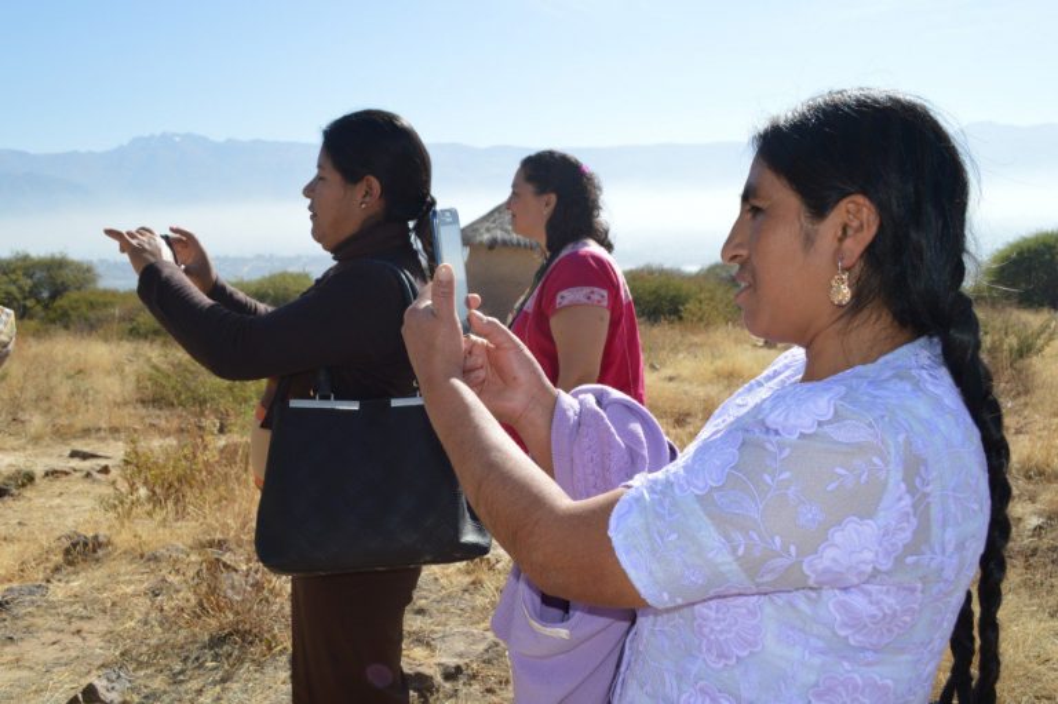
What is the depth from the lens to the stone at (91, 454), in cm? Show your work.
Edge pixels: (69, 451), (110, 458)
Real size across the view ≈ 35.6 cm
Size in pixels = √((110 − 69)² + (458 − 451)²) = 42 px
Focal length ≈ 960 px
Distance = focal length × real size ÷ size in pixels = 960 × 35.6 ÷ 42 = 813.7 cm
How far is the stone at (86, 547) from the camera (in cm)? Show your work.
Edge pixels: (61, 555), (110, 541)
Real size across the view ≈ 27.4 cm
Size in pixels = √((110 − 61)² + (555 − 541)²) = 51 px
Distance = focal length × real size ÷ size in pixels = 960 × 27.4 ÷ 51 = 515.8 cm
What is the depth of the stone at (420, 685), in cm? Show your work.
Edge pixels: (407, 686), (439, 686)
Real size across the view ≈ 11.9 cm
Size in pixels = 439 − 407 = 32 px
Distance = focal length × real size ÷ size in pixels = 960 × 11.9 ÷ 32 = 357.0 cm
